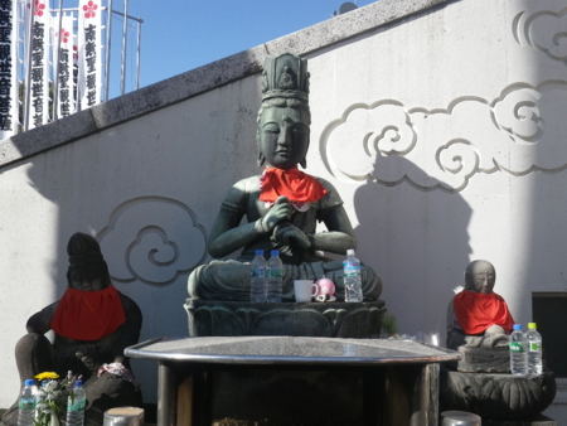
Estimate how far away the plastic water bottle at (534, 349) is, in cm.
223.2
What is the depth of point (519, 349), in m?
2.190
